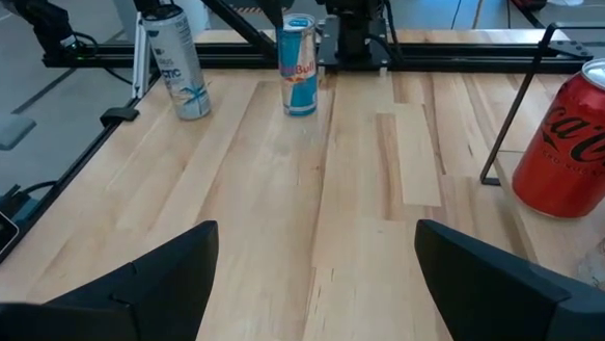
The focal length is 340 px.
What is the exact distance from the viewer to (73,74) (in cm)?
250.5

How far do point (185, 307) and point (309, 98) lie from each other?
44.1cm

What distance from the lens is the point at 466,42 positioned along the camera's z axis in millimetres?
671

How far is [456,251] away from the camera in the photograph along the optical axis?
0.283 feet

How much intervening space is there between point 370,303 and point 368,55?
0.438 metres

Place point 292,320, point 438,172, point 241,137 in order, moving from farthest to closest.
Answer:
point 241,137 > point 438,172 > point 292,320

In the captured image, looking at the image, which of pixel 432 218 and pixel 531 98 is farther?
pixel 531 98

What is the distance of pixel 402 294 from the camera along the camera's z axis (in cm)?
30.8

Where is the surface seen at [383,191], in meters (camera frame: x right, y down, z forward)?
(0.094, 0.025, 0.399)

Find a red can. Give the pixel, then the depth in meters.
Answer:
(572, 141), 0.257 meters

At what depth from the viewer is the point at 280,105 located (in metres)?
0.543

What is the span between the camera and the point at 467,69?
587 mm

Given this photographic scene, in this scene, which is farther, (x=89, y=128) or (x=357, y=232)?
(x=89, y=128)

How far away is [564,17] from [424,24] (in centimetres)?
109.5

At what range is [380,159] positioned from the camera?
440mm

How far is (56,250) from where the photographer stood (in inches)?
13.99

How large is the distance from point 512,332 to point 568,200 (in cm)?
28.0

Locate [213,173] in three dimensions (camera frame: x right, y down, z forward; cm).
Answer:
(-11.6, 0.3, 43.5)
